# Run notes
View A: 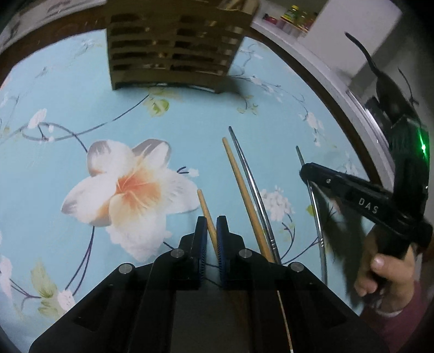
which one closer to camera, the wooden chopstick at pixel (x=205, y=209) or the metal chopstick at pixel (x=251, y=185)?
The wooden chopstick.
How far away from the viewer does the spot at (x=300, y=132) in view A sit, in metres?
0.232m.
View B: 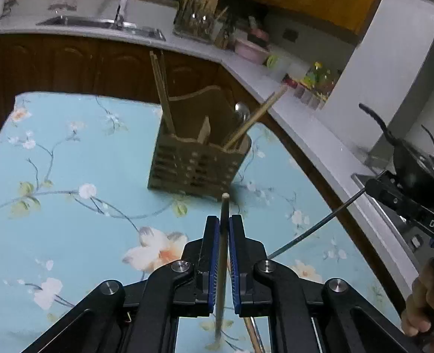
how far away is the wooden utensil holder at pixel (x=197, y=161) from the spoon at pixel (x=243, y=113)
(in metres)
0.124m.
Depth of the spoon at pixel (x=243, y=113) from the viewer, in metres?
0.406m.
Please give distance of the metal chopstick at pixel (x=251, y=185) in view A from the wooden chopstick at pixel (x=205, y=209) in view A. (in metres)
0.053m.
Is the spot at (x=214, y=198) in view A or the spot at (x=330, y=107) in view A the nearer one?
The spot at (x=214, y=198) in view A.
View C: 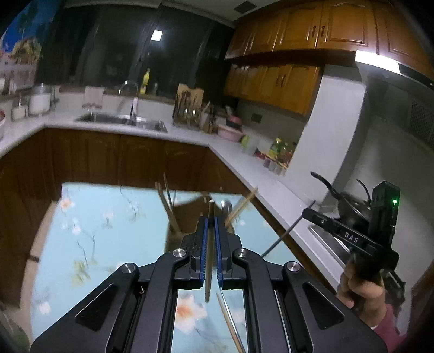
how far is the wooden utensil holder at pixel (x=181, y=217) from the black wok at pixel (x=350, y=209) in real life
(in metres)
0.683m.
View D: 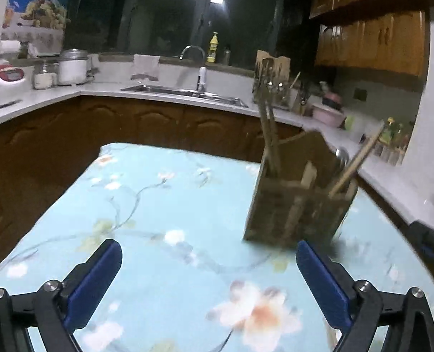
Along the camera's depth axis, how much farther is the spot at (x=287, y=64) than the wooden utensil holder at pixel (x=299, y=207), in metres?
1.216m.
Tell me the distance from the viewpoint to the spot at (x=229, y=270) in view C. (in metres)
0.070m.
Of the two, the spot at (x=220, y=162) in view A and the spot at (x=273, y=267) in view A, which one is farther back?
The spot at (x=220, y=162) in view A.
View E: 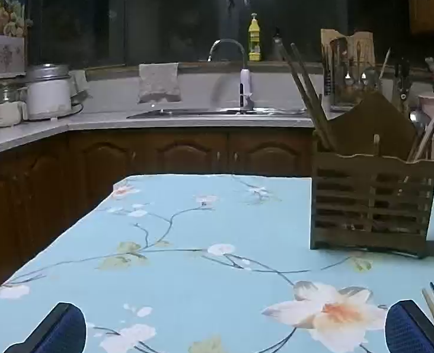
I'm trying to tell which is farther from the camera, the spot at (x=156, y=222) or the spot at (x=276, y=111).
The spot at (x=276, y=111).
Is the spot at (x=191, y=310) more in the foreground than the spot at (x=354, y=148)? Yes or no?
Yes.
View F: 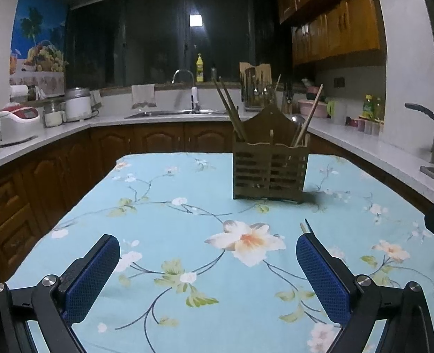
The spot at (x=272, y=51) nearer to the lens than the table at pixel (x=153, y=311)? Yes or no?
No.
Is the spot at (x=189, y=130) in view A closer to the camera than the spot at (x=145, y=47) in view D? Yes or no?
Yes.
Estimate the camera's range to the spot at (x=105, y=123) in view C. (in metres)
1.115m.
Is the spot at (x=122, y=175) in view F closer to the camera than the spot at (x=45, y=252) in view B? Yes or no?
No.
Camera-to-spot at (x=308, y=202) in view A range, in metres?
0.177m.
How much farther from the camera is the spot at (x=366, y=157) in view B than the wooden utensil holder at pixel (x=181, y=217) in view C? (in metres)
0.405m.
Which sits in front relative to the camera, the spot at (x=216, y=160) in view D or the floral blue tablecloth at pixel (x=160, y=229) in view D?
The floral blue tablecloth at pixel (x=160, y=229) in view D.
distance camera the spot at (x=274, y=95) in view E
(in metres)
1.898m.
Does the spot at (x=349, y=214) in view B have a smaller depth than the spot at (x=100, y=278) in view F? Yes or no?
No.
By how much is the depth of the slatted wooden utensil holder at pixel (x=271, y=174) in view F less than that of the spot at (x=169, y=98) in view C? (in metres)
1.266m.
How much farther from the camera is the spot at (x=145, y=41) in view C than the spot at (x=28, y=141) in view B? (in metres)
0.941m.
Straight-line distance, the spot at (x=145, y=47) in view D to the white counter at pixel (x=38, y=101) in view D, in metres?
1.169m.
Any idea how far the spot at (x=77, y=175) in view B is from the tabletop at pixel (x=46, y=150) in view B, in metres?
0.096m.
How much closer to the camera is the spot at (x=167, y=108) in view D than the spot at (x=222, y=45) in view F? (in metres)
0.574m.
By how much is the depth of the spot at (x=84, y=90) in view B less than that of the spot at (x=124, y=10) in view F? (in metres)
0.496m.
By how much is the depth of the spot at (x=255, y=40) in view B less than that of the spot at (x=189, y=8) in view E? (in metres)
0.494m.
